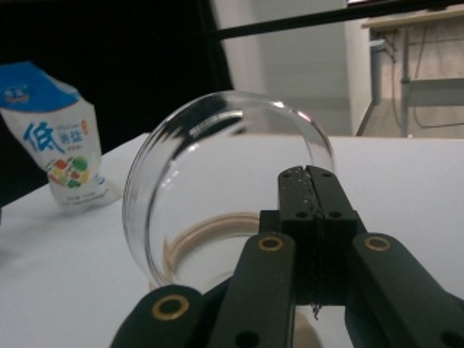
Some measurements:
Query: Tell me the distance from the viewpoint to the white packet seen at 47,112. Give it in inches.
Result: about 14.6 inches
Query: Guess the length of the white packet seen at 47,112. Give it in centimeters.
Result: about 18.9 centimeters
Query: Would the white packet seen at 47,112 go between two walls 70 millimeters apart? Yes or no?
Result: no
